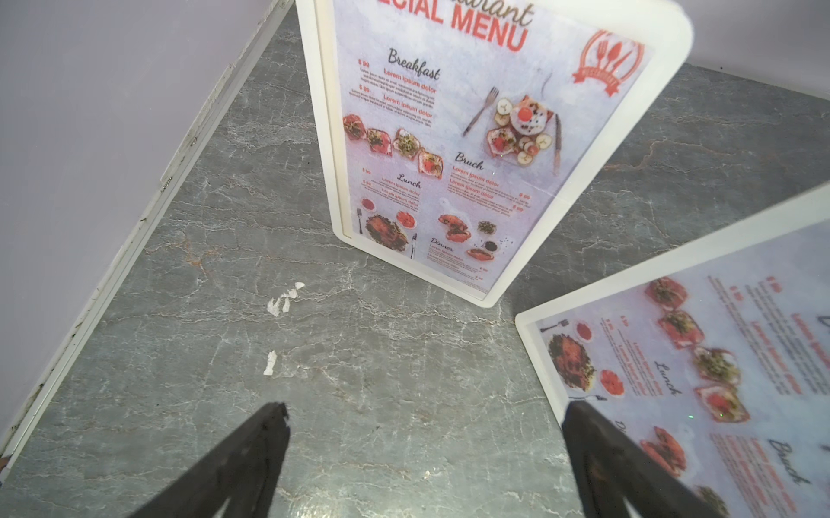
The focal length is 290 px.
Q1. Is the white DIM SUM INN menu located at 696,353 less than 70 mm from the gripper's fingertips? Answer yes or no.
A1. No.

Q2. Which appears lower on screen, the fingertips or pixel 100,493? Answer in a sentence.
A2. Pixel 100,493 is lower in the image.

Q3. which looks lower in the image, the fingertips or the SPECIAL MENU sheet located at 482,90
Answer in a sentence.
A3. In the image, the fingertips appear lower than the SPECIAL MENU sheet located at 482,90.

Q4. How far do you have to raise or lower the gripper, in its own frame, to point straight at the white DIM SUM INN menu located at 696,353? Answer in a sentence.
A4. In the gripper's own frame, the vertical correction needed to align with the white DIM SUM INN menu located at 696,353 is 23 mm down.

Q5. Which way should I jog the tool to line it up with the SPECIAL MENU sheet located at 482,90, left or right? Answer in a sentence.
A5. Relative to my fingers, the SPECIAL MENU sheet located at 482,90 is on my right.

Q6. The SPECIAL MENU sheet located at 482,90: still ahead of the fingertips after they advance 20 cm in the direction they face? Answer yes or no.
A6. No.

